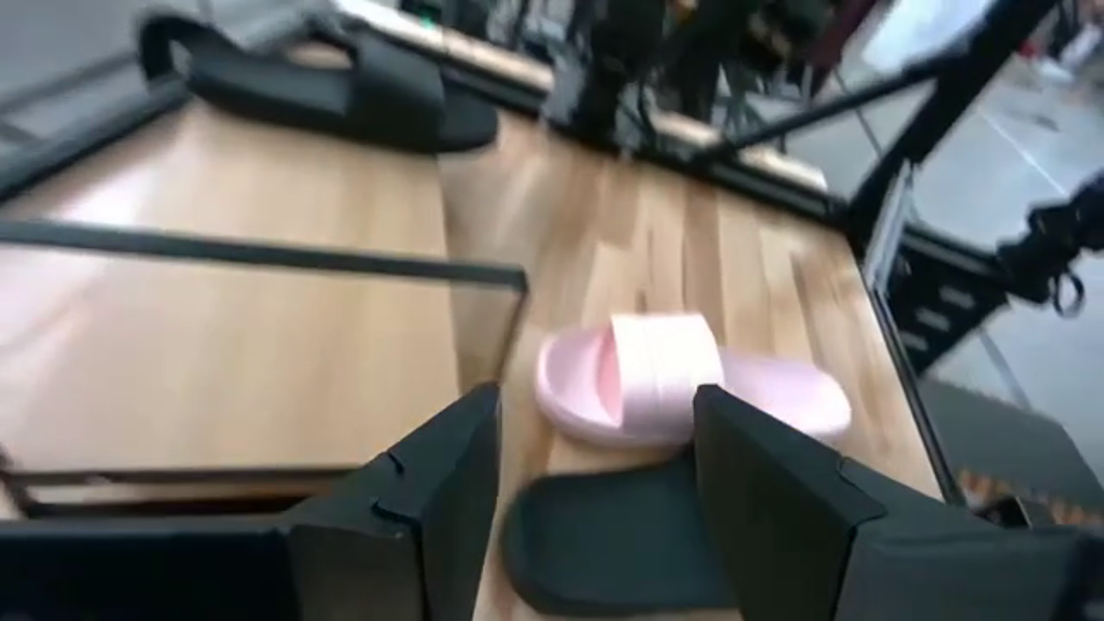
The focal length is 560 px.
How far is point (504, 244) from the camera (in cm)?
51.4
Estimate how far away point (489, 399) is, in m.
0.097
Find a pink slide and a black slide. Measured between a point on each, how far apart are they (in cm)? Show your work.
Pink slide: pixel (623, 371), depth ≈ 37.8 cm
Black slide: pixel (385, 102), depth ≈ 46.1 cm
Gap across the image ≈ 28.4 cm
Depth gap = 46.1 − 37.8 = 8.3 cm
Distance = √(gap across the image² + depth gap²) = √(28.4² + 8.3²) = 29.6 cm
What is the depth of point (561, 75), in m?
0.755
